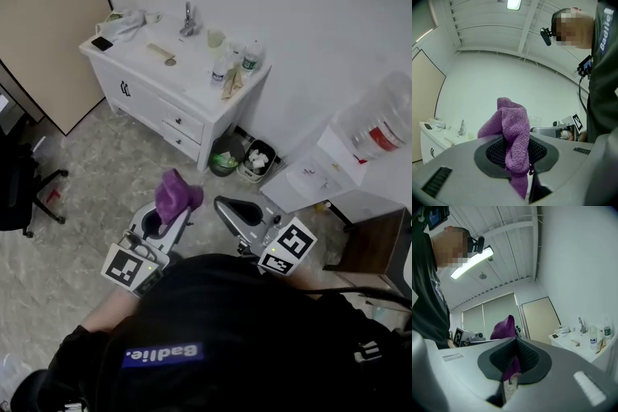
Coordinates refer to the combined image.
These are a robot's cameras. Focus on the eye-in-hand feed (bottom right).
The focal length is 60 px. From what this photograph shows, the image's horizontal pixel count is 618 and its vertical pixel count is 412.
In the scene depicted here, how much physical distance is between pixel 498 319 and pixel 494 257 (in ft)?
7.44

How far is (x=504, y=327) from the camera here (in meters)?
0.16

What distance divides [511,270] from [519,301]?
117.7 centimetres

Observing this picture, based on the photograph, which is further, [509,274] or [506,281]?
[506,281]

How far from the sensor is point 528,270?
2033 mm

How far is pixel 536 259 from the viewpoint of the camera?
53.71 inches

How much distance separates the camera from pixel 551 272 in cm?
117.4

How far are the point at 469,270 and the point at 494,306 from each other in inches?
69.63

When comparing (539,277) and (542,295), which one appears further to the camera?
(542,295)

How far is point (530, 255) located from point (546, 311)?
1.74 metres

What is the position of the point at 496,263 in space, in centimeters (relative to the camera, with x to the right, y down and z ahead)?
(-57.1, -131.1, 148.8)

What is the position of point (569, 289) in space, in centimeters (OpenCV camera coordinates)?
(93.7, -34.4, 80.3)

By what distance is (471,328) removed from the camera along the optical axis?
2.83m

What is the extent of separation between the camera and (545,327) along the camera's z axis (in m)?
1.52

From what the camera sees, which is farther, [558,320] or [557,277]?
[558,320]

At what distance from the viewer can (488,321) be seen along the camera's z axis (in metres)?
2.70

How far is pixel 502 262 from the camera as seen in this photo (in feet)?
4.92
